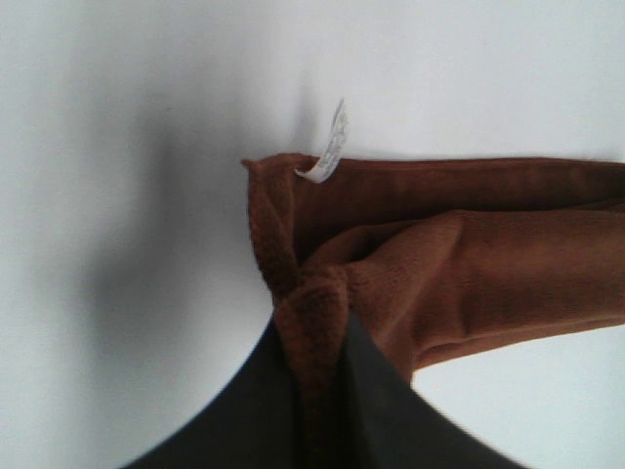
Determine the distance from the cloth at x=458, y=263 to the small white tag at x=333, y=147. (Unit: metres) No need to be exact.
About 0.09 m.
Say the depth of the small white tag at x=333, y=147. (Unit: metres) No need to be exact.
About 0.24 m.
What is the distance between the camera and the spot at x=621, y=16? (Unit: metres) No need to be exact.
About 0.31 m.
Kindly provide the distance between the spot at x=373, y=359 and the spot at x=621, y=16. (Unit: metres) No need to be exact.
About 0.33 m.
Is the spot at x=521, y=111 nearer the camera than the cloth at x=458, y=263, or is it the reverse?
The cloth at x=458, y=263.
